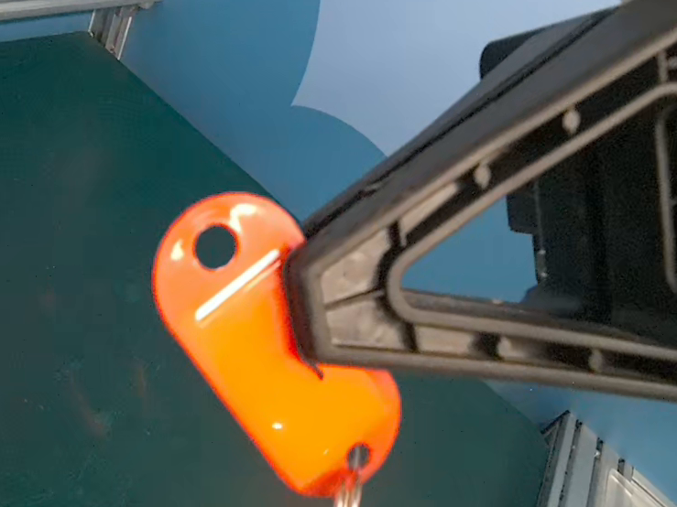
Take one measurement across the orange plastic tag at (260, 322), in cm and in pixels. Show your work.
Real span ≈ 4.5 cm
Endpoints: (190, 207), (348, 464)
Apparent span = sqrt((348 - 190)^2 + (464 - 207)^2) = 302 px
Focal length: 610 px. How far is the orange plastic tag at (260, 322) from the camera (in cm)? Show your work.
Depth = focal length * real span / apparent span = 610 * 4.5 / 302 = 9.1 cm
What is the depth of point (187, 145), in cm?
69.3
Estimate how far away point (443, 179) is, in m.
0.091
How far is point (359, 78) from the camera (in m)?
0.667
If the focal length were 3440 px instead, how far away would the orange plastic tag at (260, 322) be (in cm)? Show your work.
Depth = focal length * real span / apparent span = 3440 * 4.5 / 302 = 51.3 cm
